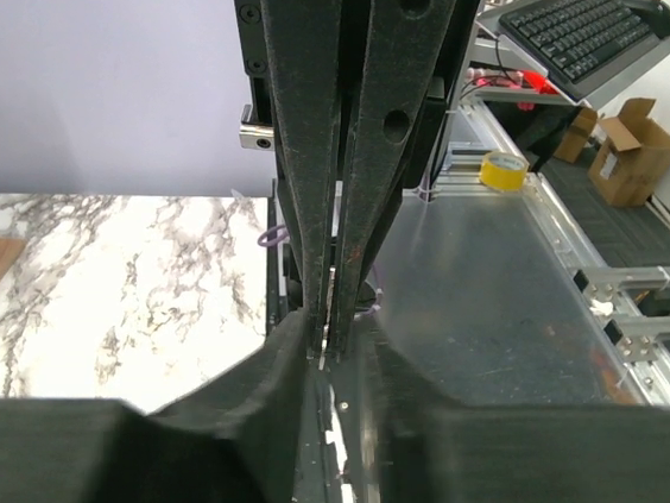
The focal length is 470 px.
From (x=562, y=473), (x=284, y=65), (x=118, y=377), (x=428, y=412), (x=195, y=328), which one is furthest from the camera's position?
(x=195, y=328)

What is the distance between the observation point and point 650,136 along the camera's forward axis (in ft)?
7.863

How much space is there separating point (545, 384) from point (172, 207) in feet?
2.220

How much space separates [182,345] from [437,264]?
1.412 ft

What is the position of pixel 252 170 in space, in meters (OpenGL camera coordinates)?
(-0.156, 0.153, -0.899)

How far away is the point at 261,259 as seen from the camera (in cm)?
76.8

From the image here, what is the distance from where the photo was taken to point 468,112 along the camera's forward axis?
1.251m

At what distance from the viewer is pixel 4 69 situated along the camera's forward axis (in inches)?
28.62

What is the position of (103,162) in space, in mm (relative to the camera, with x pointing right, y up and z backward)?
(-413, 159, -850)

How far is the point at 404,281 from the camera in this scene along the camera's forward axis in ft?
2.497

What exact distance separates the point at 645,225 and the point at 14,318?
268.2 centimetres

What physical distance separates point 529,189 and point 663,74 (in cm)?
207.2

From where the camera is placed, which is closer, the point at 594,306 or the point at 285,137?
the point at 285,137

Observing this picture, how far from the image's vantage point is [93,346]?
62.2cm

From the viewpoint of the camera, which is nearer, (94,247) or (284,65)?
(284,65)

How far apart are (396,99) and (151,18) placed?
709 mm

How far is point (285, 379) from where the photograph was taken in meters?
0.091

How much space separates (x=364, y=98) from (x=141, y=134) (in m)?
0.791

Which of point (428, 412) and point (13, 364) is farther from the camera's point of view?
point (13, 364)

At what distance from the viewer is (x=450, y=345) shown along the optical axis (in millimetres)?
672

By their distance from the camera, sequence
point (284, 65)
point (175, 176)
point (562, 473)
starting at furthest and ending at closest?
point (175, 176) → point (284, 65) → point (562, 473)

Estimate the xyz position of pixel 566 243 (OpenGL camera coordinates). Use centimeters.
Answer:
(44.2, 1.6, -87.0)

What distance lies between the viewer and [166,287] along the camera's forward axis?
707 millimetres
